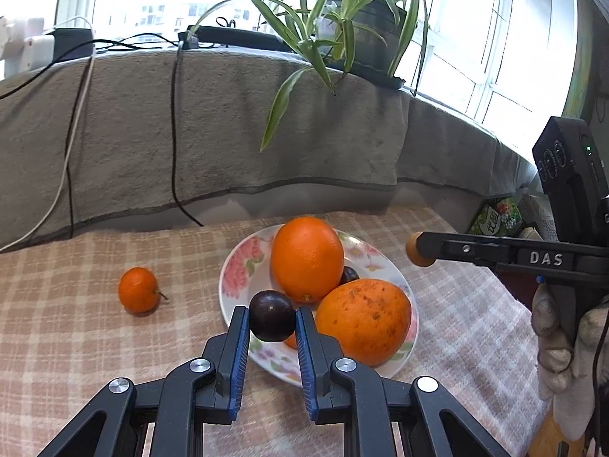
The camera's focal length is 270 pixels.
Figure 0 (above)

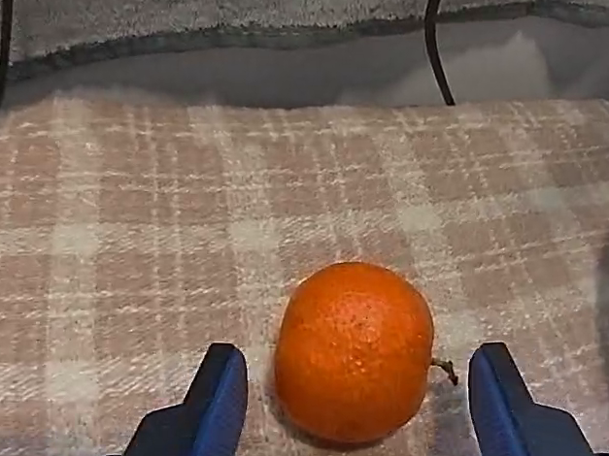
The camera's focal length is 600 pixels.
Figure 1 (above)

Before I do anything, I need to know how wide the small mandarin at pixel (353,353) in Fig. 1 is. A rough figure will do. My estimate is 3 cm.
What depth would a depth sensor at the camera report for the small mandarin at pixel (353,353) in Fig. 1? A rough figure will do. I'd estimate 11 cm.
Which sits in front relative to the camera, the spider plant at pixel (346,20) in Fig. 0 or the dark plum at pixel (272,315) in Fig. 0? The dark plum, I think.
